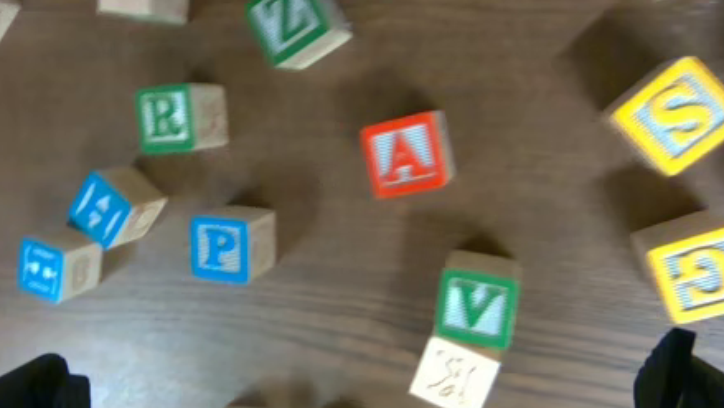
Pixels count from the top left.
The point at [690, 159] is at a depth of 191 mm.
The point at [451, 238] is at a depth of 250 mm.
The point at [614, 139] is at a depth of 225 mm.
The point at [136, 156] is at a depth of 288 mm.
